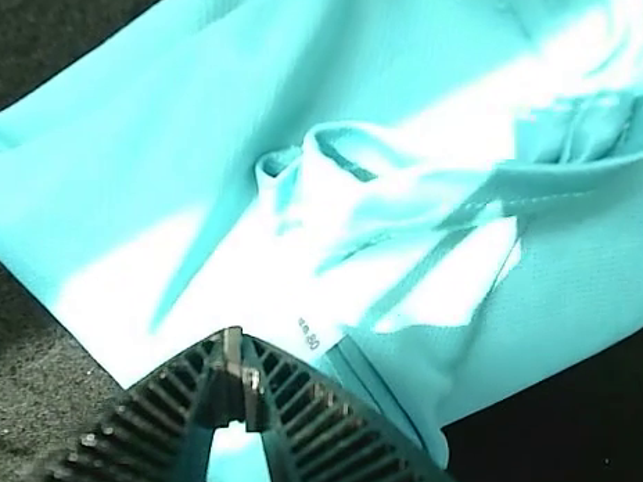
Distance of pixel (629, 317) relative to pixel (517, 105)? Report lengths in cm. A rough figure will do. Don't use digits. Six centimetres
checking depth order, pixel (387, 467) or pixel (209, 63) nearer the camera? Pixel (387, 467)
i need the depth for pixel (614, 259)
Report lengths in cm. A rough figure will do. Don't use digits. Sixteen centimetres
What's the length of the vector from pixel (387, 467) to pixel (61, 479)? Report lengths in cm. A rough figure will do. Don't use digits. Five centimetres
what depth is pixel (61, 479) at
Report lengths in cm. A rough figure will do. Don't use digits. Nine centimetres
